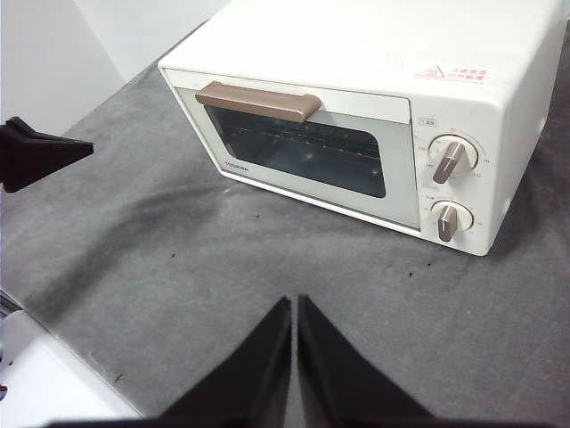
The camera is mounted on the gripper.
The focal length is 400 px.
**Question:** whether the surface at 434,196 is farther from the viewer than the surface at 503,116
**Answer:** yes

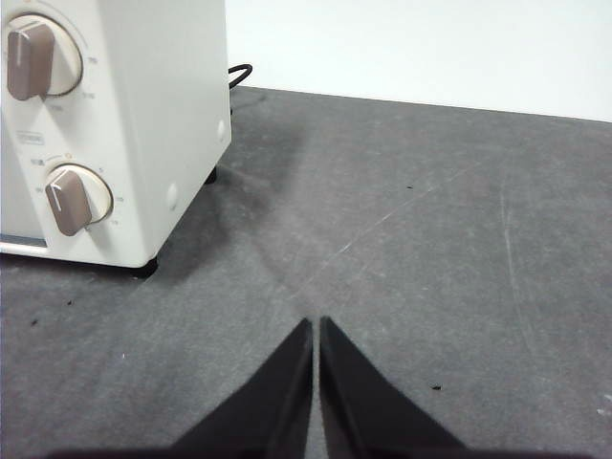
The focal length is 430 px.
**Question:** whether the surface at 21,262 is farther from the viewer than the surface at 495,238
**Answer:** no

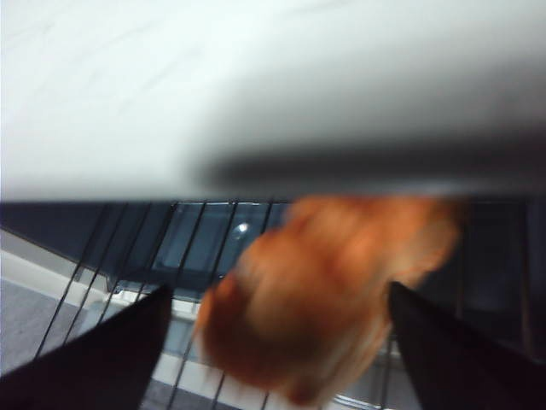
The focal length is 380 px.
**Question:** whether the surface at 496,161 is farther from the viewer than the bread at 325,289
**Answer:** no

